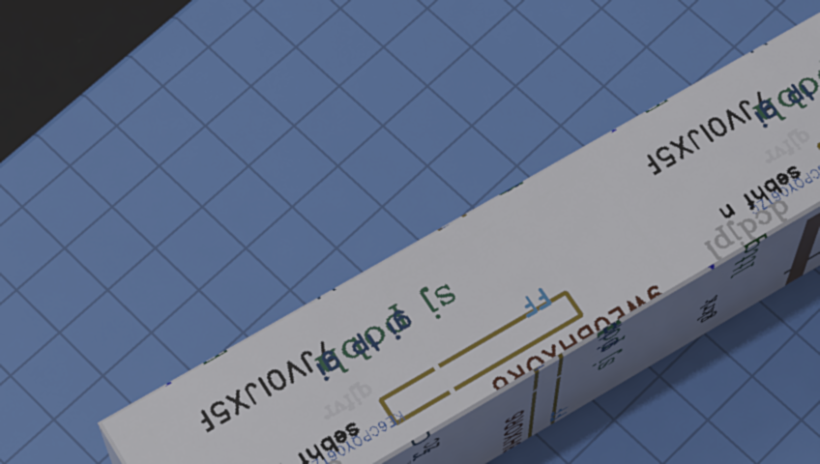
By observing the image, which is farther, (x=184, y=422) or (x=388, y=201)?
(x=388, y=201)

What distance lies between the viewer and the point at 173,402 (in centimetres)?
55.1

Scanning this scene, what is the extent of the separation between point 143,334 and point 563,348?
4.29 inches

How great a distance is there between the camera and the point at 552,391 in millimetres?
574

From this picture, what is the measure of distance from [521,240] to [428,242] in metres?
0.021

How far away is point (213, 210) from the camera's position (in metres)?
0.619

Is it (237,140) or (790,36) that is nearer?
(790,36)

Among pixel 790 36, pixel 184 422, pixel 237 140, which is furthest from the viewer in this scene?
pixel 237 140

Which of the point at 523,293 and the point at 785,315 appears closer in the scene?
the point at 523,293

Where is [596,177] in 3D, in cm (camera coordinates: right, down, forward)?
(4.2, -1.2, 57.2)

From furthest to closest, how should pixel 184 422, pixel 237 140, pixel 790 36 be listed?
1. pixel 237 140
2. pixel 790 36
3. pixel 184 422

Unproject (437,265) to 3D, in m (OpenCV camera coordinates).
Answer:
(0.006, 0.007, 0.564)

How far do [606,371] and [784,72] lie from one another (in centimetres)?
8.0

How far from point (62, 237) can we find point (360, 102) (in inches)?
3.16

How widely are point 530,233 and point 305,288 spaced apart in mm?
69

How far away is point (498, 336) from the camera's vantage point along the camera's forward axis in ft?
1.827

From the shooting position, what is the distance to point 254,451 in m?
0.547

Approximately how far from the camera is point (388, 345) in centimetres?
55.6

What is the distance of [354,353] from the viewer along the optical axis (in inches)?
21.87

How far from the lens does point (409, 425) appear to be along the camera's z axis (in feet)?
1.801

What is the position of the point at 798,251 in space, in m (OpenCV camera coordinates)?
(0.090, 0.005, 0.591)

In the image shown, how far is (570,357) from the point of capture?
559mm

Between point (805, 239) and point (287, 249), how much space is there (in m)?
0.124
